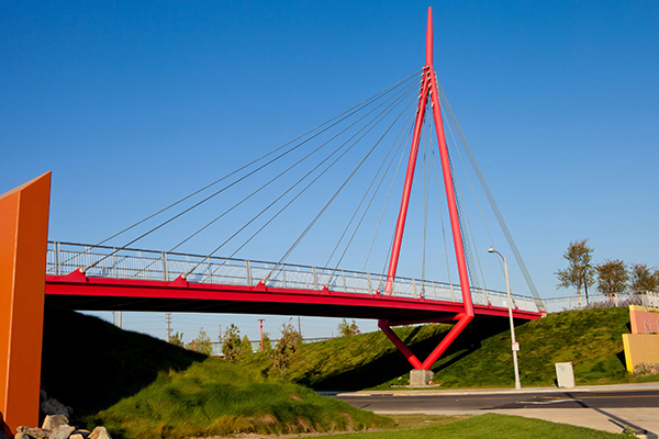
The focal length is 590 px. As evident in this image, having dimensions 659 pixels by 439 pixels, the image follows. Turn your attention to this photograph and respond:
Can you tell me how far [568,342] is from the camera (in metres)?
44.1

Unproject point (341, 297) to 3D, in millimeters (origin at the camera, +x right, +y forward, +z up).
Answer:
(647, 33125, -4403)

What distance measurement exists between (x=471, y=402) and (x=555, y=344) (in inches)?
778

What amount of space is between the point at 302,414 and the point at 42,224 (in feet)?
31.3

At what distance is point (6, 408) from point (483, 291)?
38067 millimetres

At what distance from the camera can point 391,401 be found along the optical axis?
32562 millimetres

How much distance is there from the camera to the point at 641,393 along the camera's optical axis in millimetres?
25938

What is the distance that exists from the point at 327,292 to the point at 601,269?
2053 inches

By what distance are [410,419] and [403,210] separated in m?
22.7

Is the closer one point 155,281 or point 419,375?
point 155,281

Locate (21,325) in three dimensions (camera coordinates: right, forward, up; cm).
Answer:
(-676, 1296, -232)

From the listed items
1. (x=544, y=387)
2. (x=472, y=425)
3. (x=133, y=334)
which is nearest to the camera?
(x=472, y=425)

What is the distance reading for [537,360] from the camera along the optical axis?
138 feet

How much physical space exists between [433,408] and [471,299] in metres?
17.4

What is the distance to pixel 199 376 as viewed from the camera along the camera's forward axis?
1925 cm

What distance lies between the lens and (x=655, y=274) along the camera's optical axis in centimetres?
7256

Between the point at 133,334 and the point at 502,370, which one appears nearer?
the point at 133,334

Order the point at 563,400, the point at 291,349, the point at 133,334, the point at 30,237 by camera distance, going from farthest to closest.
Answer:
the point at 291,349, the point at 563,400, the point at 133,334, the point at 30,237

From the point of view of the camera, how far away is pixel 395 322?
147 feet

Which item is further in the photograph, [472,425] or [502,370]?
[502,370]

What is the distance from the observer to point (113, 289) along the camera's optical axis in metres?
22.3

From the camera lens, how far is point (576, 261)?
69938mm

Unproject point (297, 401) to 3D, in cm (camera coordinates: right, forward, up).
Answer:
(-108, 1964, -604)
